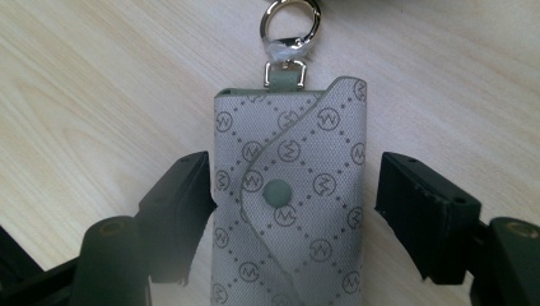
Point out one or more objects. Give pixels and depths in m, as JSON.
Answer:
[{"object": "grey key pouch", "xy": [289, 211], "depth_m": 0.104}]

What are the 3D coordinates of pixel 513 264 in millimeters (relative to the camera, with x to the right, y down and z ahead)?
(46, 21, 52)

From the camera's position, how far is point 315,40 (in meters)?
0.124

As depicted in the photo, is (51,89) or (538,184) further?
(51,89)

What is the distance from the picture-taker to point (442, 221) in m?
0.067

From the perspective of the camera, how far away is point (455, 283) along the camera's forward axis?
7.0cm

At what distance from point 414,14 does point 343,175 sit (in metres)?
0.079

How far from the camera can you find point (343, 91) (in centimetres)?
10.3

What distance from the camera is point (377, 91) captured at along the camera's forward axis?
0.123 meters

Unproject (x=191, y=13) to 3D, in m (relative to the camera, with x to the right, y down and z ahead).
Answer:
(-0.039, -0.070, 0.139)

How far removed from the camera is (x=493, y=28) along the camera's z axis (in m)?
0.115

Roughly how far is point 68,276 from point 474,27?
0.159 m

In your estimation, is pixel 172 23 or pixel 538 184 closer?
pixel 538 184

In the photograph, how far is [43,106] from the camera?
155 mm

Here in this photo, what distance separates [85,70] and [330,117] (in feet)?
0.445

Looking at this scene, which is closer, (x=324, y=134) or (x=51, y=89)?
(x=324, y=134)

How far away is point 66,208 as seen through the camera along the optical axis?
153 millimetres

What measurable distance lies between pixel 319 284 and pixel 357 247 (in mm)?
20
